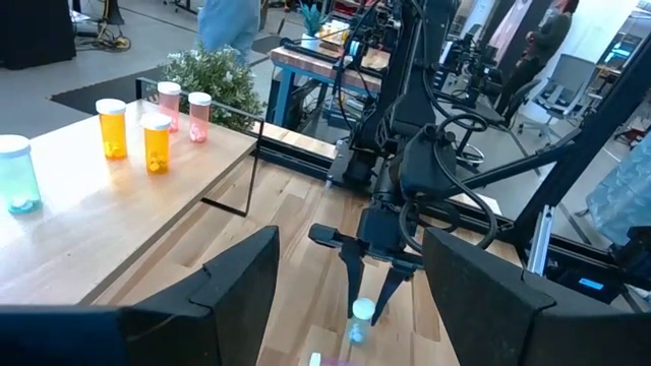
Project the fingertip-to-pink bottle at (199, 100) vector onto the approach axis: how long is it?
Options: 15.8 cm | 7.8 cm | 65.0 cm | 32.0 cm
32.0 cm
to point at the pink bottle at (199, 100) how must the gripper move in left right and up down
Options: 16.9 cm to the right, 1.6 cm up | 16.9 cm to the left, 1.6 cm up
16.9 cm to the left, 1.6 cm up
